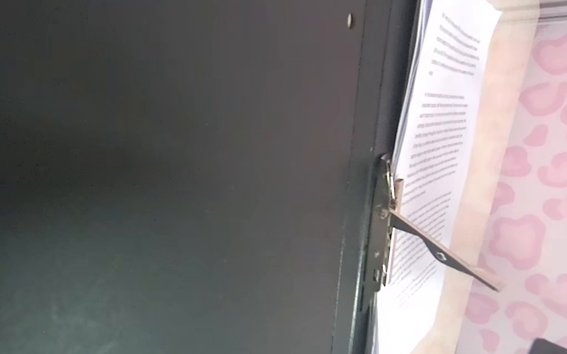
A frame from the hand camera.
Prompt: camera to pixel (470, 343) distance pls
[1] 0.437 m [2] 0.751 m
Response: [2]

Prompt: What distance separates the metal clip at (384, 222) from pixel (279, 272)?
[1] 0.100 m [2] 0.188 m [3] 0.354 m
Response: [1]

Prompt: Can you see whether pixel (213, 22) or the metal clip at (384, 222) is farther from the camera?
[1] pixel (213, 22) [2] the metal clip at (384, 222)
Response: [2]

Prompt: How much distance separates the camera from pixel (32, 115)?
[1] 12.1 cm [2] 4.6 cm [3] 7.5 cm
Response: [3]

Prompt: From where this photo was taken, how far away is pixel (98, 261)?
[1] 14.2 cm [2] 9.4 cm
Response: [2]

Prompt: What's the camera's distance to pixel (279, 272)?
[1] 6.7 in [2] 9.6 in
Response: [1]

